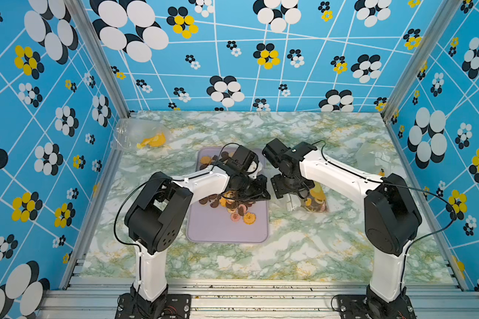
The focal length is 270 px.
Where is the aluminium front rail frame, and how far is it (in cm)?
(234, 314), 74.9 cm
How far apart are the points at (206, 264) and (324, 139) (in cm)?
67.2
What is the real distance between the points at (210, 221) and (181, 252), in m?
0.13
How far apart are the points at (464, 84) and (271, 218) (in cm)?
73.1
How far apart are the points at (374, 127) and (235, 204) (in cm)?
70.1
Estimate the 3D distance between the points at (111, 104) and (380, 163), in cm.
109.3
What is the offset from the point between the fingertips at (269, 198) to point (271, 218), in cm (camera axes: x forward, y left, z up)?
0.3, -0.8, -7.1
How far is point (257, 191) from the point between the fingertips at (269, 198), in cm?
10.5
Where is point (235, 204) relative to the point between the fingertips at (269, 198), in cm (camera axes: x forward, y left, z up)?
1.8, 11.5, -2.4
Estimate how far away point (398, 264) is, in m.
0.56
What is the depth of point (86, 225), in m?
0.96
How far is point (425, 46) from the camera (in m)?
0.97
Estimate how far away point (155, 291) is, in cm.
63.2
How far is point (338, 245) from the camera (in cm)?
86.7
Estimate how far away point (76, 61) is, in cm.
91.2
